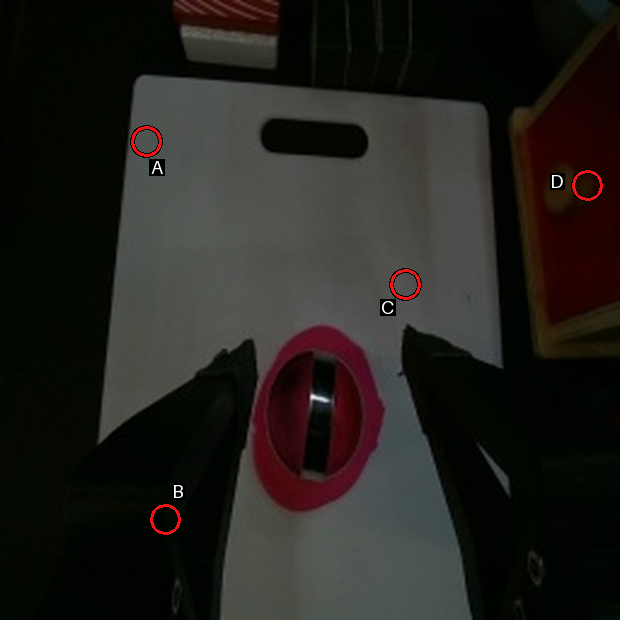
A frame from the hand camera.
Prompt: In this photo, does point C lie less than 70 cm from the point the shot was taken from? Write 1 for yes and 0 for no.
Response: 1

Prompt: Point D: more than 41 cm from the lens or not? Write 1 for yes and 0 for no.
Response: 0

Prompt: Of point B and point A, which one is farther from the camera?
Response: point A

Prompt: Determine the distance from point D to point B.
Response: 25.0 cm

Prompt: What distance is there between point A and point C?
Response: 20.4 cm

